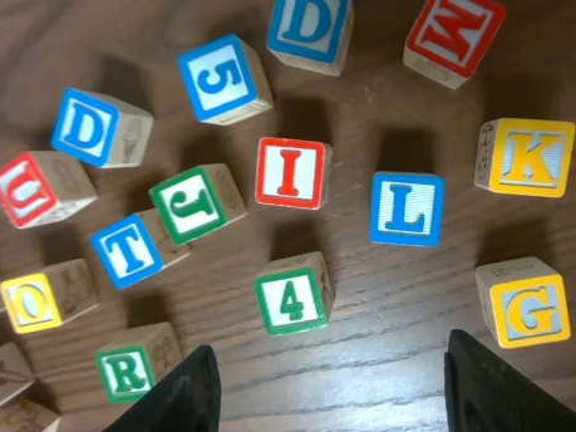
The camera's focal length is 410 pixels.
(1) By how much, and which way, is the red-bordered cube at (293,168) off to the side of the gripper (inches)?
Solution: left 0.5 inches
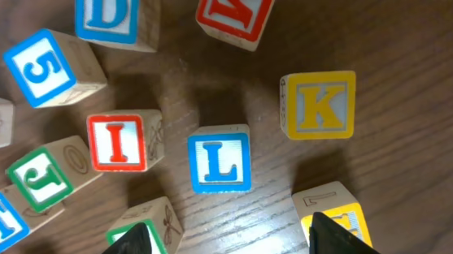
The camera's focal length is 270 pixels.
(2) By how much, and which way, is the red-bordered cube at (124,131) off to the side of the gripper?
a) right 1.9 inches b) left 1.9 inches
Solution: b
